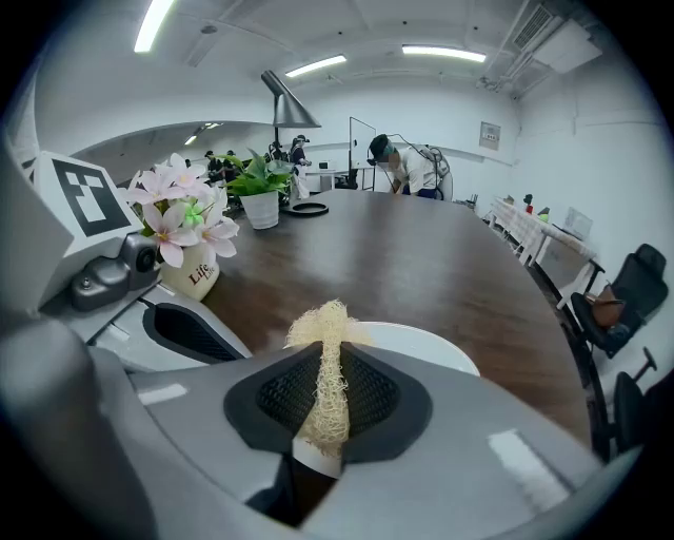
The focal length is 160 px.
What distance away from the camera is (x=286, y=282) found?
226 mm

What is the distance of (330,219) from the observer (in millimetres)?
454

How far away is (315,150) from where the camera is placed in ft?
12.78

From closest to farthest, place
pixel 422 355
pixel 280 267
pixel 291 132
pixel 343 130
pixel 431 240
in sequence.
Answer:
pixel 422 355, pixel 280 267, pixel 431 240, pixel 343 130, pixel 291 132

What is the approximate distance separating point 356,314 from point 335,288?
51 millimetres

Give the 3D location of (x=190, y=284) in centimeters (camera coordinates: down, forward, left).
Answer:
(2.1, 17.2, 19.5)

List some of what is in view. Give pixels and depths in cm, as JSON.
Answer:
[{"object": "plate", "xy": [428, 345], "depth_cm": 12.6}]

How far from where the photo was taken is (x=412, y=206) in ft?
1.96

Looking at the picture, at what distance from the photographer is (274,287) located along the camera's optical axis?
0.715ft

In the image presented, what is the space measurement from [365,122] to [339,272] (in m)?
4.49

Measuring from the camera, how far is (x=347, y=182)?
141.84 inches

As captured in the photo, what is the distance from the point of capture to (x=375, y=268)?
24.7cm

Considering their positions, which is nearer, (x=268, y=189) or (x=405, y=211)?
(x=268, y=189)

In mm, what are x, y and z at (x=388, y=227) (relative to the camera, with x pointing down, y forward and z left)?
(-108, 395, -139)

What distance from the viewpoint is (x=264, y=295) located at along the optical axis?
0.20 m

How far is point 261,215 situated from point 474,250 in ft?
1.72

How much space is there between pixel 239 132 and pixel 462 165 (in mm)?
6357

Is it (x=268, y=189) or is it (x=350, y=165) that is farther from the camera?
(x=350, y=165)
